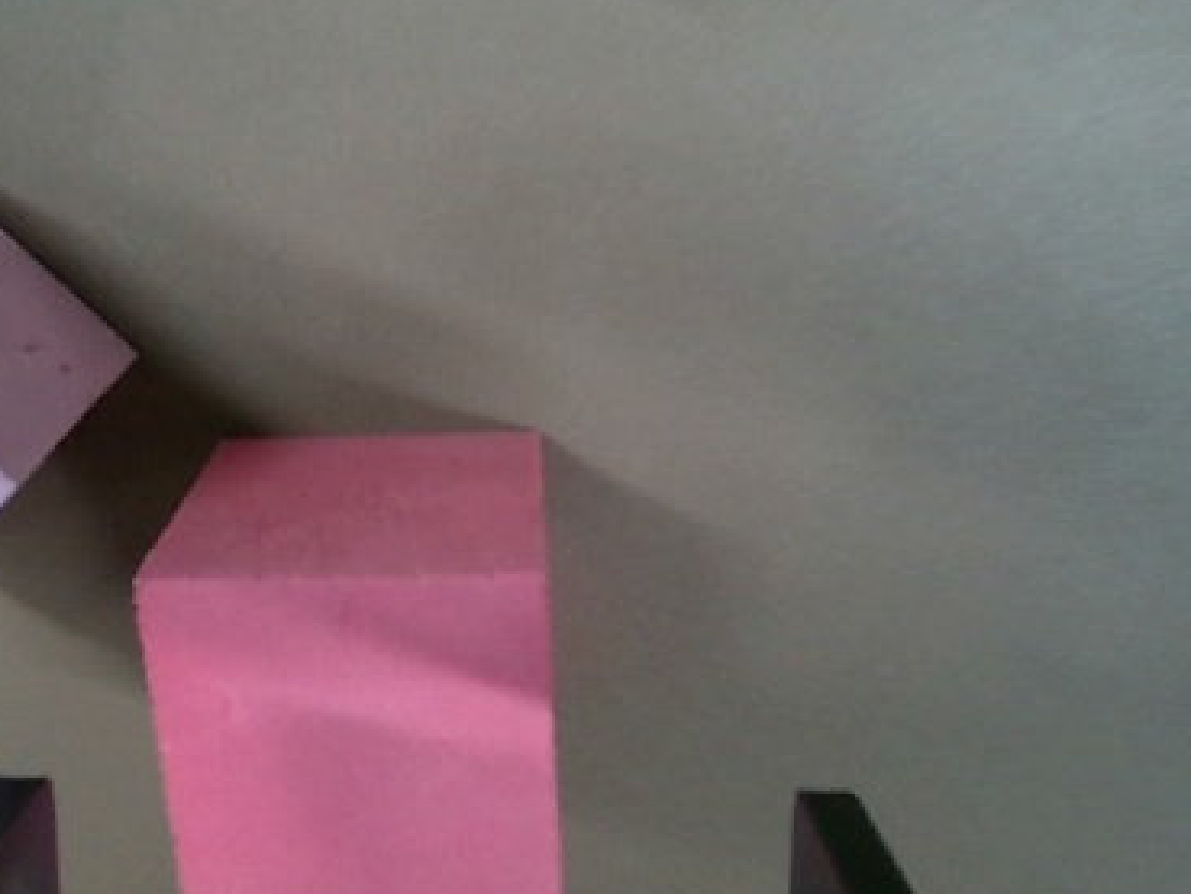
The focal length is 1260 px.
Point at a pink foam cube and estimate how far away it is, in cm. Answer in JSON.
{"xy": [340, 595], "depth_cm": 17.8}
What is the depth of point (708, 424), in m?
0.231
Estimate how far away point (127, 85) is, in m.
0.215
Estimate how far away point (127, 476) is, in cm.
23.8
